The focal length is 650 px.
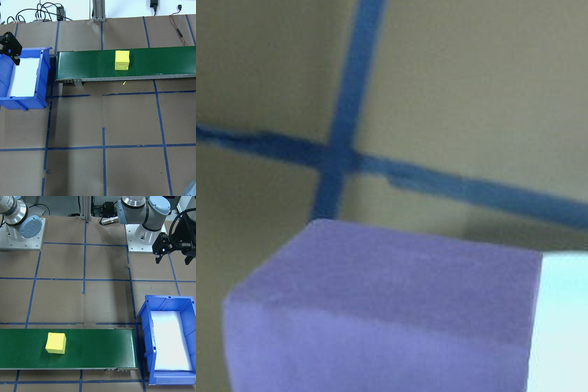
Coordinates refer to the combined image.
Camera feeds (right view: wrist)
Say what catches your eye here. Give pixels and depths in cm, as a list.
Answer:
- purple block (388, 354): 12.5 cm

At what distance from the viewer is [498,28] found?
0.773 ft

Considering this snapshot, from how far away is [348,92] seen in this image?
0.802 ft

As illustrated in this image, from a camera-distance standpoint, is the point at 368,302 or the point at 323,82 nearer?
the point at 368,302

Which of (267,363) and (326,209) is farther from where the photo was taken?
(326,209)

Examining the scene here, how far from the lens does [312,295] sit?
0.430 feet

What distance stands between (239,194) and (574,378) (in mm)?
148

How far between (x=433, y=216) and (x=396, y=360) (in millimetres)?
132

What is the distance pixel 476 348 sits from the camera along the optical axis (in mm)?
121

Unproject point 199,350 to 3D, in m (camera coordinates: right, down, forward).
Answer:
(-0.077, 0.062, 0.257)

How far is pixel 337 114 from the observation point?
246 mm

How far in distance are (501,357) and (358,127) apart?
0.141m

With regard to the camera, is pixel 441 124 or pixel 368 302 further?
pixel 441 124

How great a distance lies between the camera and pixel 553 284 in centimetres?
25.2

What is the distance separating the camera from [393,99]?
0.243 metres

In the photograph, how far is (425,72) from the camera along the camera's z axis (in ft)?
0.776

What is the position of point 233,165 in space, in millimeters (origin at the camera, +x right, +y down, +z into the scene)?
(-61, -12, 247)
